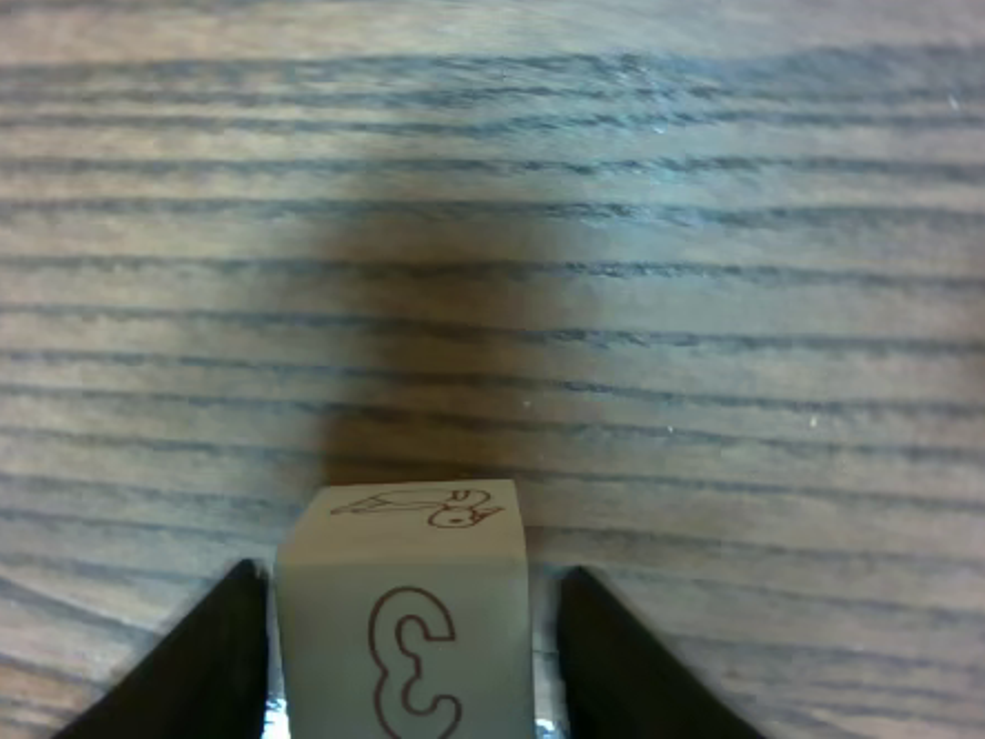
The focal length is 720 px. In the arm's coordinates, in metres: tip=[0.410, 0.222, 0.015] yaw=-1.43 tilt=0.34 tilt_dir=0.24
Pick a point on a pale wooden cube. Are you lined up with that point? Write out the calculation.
Pale wooden cube: at (402, 649)
Spot straight below the gripper: (429, 600)
Error right in the image ≈ -0.003 m
Error up in the image ≈ 0.002 m
Image right, in the arm's axes = (cos(yaw), sin(yaw)) = (cos(-1.43), sin(-1.43)) = (0.140, -0.990)
Image up, in the arm's axes = (-sin(yaw), cos(yaw)) = (0.990, 0.140)
Move = error right * image right + error up * image up = -0.003 * (0.140, -0.990) + 0.002 * (0.990, 0.140) = (0.002, 0.003) m
New position = tip + move = (0.410, 0.222) + (0.002, 0.003) = (0.412, 0.225) m
Distance to move = sqrt(0.002^2 + 0.003^2) = 0.004 m
Lined up (within 0.02 m)? 0.004 < 0.02, so yes
